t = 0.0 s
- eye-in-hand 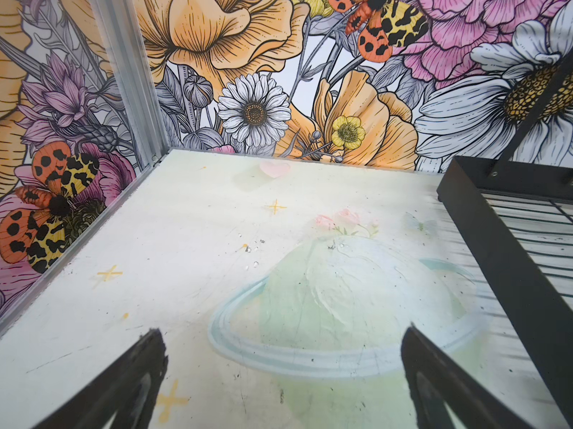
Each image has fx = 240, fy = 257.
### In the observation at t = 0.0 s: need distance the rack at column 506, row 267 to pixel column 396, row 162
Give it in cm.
27.3

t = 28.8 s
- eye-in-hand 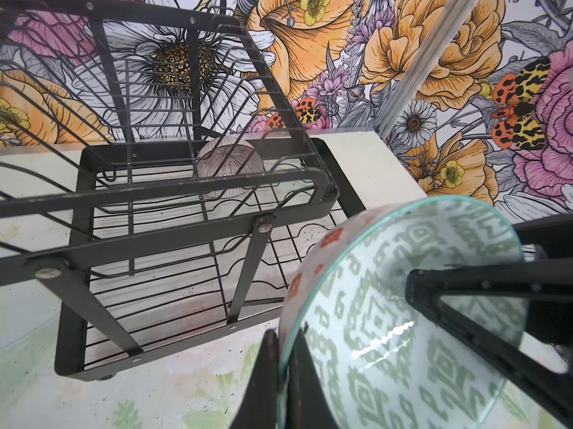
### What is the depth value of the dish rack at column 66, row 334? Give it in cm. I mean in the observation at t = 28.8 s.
23.5

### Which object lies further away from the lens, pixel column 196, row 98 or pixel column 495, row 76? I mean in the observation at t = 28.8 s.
pixel column 495, row 76

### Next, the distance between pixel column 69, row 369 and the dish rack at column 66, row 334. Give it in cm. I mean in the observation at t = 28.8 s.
2.9

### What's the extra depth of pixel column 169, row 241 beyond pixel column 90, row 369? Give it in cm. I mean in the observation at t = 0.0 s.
9.4

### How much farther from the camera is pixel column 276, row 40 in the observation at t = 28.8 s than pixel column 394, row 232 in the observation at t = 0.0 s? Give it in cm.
13.2

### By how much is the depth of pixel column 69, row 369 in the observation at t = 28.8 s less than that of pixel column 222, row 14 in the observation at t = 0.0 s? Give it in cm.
11.1

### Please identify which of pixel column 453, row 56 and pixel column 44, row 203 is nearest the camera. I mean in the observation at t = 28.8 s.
pixel column 44, row 203

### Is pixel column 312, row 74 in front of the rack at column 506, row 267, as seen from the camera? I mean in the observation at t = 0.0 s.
no

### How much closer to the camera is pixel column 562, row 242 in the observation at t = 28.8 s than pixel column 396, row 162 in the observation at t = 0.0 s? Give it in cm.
32.3

